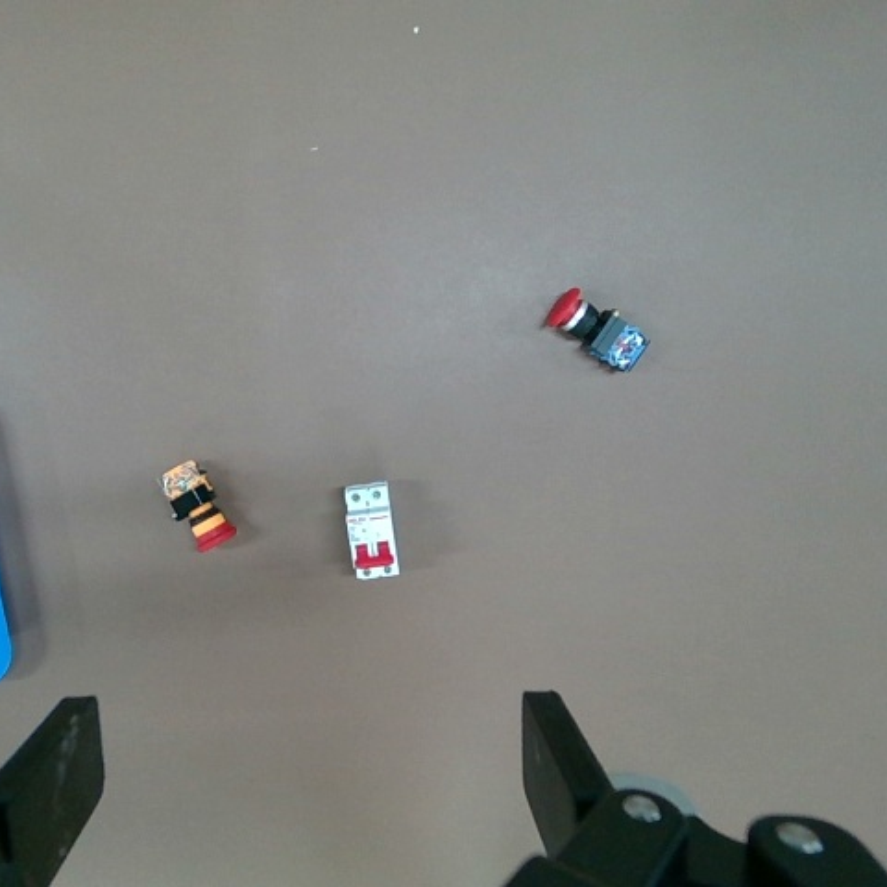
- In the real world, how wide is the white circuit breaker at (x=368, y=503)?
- About 0.038 m
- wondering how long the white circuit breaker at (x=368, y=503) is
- About 0.076 m
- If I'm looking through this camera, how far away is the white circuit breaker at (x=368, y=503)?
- About 0.595 m
